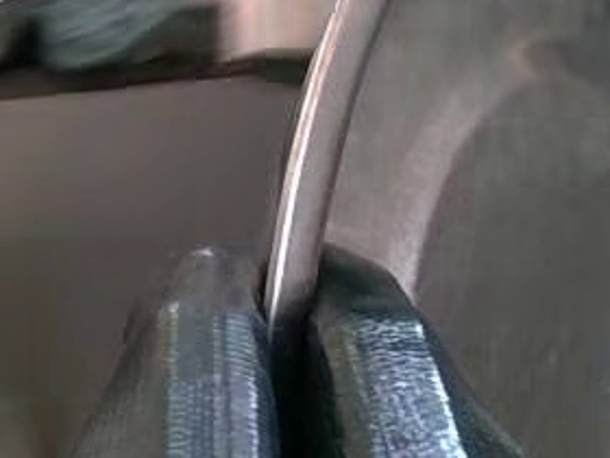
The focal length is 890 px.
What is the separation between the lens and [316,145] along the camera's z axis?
81 mm

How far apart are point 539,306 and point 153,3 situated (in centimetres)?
25.4

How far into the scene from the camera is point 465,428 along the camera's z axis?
6.8 cm

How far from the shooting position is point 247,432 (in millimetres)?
64

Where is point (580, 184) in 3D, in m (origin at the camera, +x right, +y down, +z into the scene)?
(0.049, -0.008, 0.163)

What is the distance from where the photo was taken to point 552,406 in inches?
6.54

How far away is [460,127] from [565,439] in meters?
0.068

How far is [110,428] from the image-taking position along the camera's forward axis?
0.066 m

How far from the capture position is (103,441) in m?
0.065

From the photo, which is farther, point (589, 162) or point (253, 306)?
point (589, 162)

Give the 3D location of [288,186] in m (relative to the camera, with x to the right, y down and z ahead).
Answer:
(-0.002, -0.004, 0.082)

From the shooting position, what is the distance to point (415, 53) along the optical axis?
5.10 inches

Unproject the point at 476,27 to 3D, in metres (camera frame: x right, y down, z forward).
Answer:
(0.026, -0.032, 0.138)

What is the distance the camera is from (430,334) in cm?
7.6

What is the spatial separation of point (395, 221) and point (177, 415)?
0.071m

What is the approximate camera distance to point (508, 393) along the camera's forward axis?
0.511 ft

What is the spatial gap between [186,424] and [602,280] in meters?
0.127

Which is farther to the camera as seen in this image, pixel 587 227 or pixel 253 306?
pixel 587 227

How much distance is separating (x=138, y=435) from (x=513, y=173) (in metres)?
0.100
